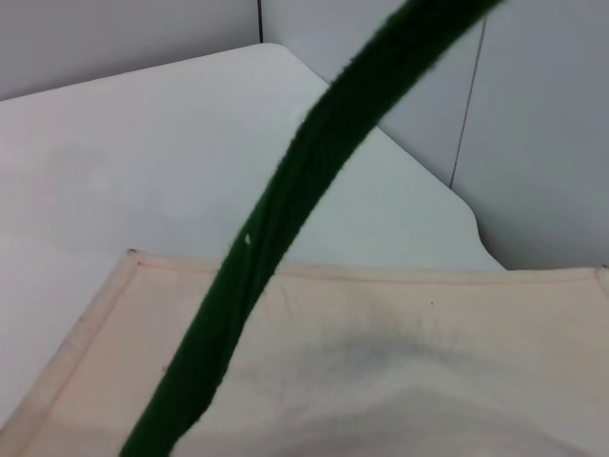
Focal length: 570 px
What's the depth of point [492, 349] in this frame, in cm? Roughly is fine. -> 37
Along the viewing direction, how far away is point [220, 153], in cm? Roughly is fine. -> 56
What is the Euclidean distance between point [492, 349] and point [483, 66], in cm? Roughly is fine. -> 21
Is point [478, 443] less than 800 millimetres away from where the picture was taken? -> Yes
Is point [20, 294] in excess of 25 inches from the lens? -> No
